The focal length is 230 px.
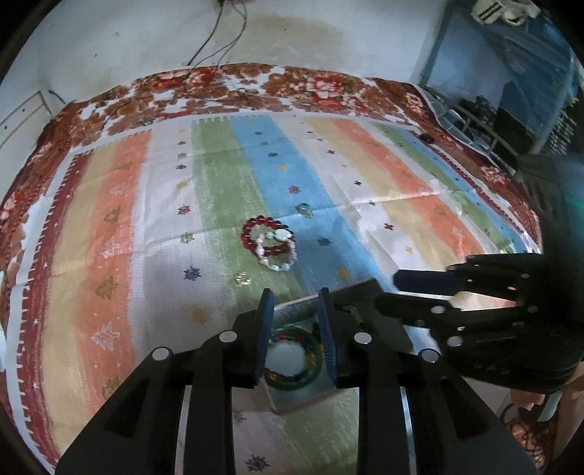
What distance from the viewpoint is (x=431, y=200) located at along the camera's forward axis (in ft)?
1.508

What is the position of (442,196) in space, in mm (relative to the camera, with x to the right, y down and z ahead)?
(387, -121, 491)

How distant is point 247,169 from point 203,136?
17.6cm

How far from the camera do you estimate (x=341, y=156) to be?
19.05 inches

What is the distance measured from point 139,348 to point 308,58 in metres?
1.164

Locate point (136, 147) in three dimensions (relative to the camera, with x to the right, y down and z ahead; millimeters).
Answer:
(-376, -223, 397)

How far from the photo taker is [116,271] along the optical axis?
0.747 feet

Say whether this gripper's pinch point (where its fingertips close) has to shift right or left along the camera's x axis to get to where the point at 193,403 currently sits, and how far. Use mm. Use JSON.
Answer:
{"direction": "left", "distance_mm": 29}

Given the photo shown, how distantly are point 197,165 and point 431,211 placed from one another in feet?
1.634

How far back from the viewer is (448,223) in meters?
0.419

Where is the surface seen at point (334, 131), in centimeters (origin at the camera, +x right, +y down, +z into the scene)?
(11.1, -31.3, 57.8)

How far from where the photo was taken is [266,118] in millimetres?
557

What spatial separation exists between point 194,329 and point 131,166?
0.366m

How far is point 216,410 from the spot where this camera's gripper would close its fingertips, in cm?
8.8

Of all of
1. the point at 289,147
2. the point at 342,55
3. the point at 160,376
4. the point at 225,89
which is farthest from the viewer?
the point at 342,55

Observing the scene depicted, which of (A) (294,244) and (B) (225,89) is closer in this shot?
(A) (294,244)

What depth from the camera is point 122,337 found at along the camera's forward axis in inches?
7.17

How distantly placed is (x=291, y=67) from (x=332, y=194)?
30.60 inches

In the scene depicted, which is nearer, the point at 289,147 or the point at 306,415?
the point at 306,415

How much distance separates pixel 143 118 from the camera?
0.486 meters

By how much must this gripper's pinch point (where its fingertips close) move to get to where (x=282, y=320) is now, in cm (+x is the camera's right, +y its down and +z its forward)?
(-1.4, 4.6, 9.2)

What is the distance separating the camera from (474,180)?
0.628 meters

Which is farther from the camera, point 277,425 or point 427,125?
point 427,125

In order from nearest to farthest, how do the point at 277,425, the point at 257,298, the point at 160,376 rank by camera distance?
the point at 160,376, the point at 277,425, the point at 257,298

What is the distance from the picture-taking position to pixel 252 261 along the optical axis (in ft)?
0.932

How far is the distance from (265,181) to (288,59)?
32.15 inches

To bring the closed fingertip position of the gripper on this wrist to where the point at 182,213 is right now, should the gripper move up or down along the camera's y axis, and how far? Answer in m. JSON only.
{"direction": "up", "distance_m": 0.078}
